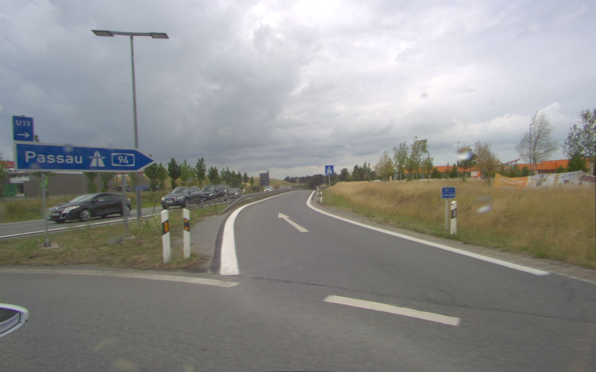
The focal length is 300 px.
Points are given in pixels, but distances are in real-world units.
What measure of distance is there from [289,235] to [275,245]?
135cm

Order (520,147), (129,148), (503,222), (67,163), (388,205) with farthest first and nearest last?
(520,147) → (388,205) → (503,222) → (129,148) → (67,163)

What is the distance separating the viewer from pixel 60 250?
801 cm

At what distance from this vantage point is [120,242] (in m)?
8.78

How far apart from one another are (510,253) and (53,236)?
1296cm

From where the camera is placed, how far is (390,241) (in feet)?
26.6

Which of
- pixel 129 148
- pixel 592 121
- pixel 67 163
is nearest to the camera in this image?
pixel 67 163

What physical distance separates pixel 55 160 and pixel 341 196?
3296 cm

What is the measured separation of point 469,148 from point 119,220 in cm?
3918

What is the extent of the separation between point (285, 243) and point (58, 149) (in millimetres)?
6869

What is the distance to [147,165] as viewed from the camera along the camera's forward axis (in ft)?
33.3

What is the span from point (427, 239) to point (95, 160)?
9866 mm

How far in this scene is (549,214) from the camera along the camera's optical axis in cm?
1167

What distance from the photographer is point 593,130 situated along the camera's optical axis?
2311 cm

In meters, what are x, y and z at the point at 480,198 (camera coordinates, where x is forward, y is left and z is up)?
(16.73, -10.00, -0.36)

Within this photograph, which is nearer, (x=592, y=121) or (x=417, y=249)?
(x=417, y=249)

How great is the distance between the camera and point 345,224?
38.1 ft

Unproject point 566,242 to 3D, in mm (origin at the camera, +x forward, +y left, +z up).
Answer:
(6814, -5993, -1087)

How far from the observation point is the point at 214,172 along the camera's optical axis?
69697 mm

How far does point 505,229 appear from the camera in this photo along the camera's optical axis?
10852mm

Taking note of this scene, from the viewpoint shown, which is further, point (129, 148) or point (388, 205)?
point (388, 205)

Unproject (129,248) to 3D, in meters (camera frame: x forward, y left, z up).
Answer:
(7.81, 4.32, -1.41)

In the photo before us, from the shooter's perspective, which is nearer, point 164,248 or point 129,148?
point 164,248
